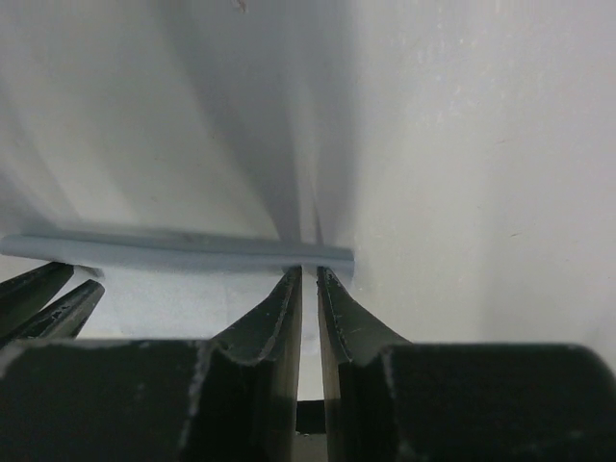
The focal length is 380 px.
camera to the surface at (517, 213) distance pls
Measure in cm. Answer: Approximately 13.3 cm.
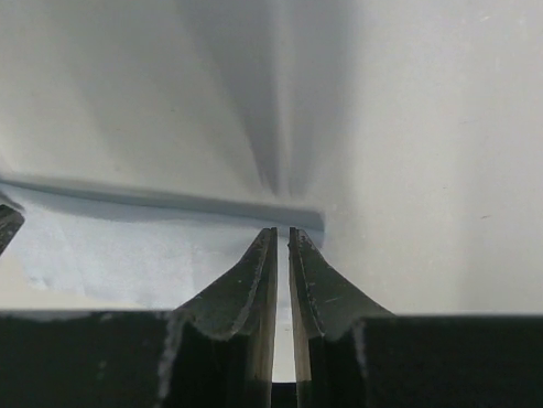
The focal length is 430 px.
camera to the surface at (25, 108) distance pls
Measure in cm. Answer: Approximately 15.0 cm.
